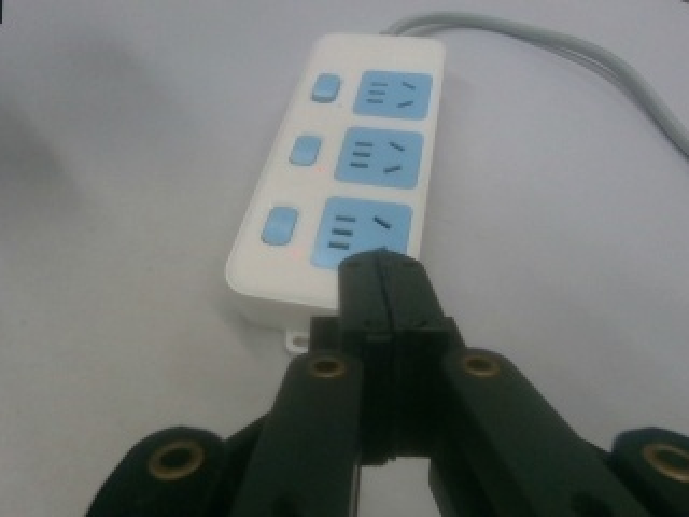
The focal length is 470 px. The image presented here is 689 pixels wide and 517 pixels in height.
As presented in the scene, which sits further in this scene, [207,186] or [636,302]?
[207,186]

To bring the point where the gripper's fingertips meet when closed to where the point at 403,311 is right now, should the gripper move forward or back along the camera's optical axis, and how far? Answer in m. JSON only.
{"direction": "back", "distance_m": 0.027}

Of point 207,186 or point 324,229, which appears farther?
point 207,186

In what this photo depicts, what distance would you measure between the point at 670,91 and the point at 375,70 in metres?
0.17

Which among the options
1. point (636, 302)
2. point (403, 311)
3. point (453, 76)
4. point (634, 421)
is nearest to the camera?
point (403, 311)

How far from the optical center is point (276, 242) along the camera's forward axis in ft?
0.58

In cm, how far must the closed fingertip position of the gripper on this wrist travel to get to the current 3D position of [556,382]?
10.2

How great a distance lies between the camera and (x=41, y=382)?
18.2 centimetres

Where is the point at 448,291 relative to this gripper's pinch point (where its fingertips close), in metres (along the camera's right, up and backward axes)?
(0.037, -0.005, -0.084)

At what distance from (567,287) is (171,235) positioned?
0.18 metres

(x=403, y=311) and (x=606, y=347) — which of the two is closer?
(x=403, y=311)

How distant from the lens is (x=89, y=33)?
316mm

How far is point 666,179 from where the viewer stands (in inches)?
8.83

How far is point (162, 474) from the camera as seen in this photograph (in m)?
0.05

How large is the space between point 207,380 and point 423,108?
0.15m

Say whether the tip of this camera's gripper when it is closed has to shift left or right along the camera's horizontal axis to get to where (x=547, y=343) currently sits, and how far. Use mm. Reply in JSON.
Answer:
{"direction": "right", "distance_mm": 72}

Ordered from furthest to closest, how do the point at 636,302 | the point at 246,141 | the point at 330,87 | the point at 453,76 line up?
the point at 453,76 > the point at 246,141 > the point at 330,87 > the point at 636,302

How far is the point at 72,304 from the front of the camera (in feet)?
0.66

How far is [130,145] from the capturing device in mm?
254

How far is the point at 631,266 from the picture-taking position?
0.20 metres

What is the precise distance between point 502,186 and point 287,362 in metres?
0.13

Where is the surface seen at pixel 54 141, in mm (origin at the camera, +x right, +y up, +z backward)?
(-164, 66, -259)

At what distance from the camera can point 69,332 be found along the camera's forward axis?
0.19 metres

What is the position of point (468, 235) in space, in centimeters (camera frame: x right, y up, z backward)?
(5.5, 1.0, -21.1)

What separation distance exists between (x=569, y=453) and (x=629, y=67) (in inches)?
10.86

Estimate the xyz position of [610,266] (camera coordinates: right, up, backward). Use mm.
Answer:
(113, -3, -200)

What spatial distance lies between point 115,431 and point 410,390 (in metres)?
0.14
